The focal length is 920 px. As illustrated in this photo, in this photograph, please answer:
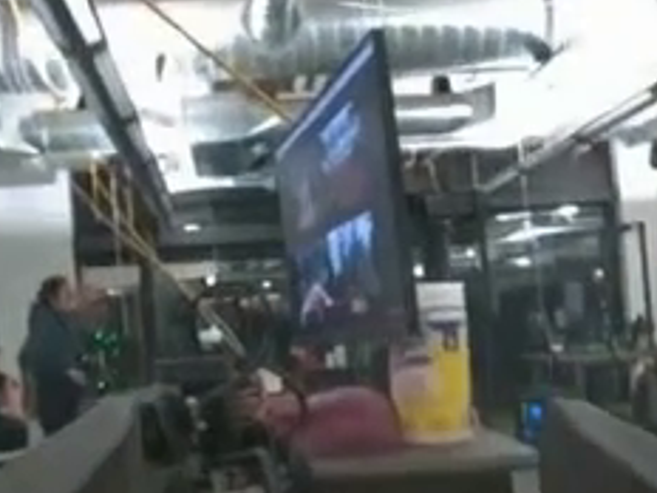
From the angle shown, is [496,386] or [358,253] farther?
[496,386]

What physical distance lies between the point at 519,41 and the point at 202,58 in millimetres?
1599

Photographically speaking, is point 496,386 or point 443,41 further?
point 496,386

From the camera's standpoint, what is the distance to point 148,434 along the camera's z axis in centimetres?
61.3

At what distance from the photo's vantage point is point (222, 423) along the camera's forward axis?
2.190 feet

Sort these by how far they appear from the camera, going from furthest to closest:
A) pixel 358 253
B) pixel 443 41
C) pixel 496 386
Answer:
pixel 496 386 > pixel 443 41 > pixel 358 253

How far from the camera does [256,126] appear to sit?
492.7 centimetres

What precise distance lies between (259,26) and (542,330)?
7.376ft

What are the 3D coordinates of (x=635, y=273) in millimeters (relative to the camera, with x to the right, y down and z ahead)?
(1656, 151, 5099)

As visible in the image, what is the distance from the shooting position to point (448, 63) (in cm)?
471.3

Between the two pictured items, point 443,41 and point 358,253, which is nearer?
point 358,253

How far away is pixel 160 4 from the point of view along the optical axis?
425.4cm

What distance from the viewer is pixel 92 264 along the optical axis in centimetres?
468.6

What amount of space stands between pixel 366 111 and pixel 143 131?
12.629 ft

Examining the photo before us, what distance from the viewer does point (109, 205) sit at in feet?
15.517

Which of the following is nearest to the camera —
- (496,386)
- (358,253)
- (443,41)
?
(358,253)

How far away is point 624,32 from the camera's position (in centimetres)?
469.5

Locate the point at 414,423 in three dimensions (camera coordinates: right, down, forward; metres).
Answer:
(0.110, 0.232, 1.200)

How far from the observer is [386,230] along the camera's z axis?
1.111 meters

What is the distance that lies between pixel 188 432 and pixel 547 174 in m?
4.787

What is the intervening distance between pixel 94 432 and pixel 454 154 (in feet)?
17.101

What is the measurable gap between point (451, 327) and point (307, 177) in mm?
346

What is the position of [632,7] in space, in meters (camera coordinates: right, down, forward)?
(1.459, -1.153, 4.577)
